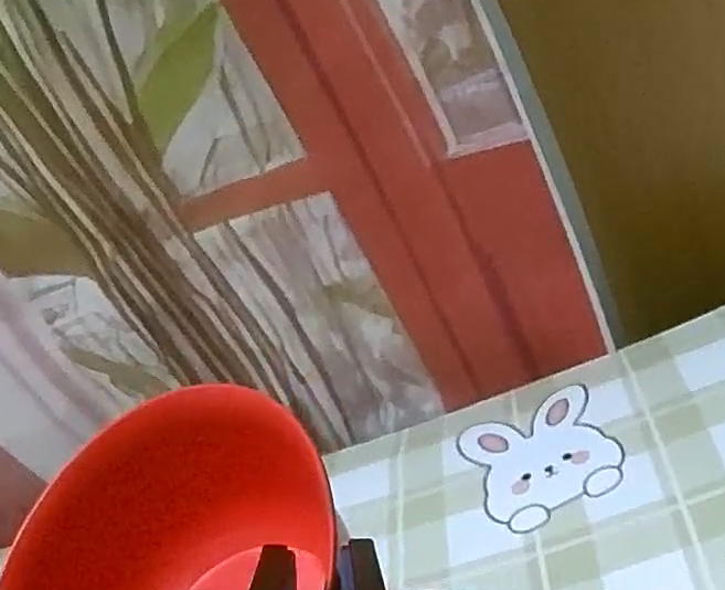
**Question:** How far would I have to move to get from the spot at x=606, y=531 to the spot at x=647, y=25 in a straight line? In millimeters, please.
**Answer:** Best guess: 248 mm.

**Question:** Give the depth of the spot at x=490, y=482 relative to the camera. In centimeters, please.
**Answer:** It's roughly 39.1 cm from the lens.

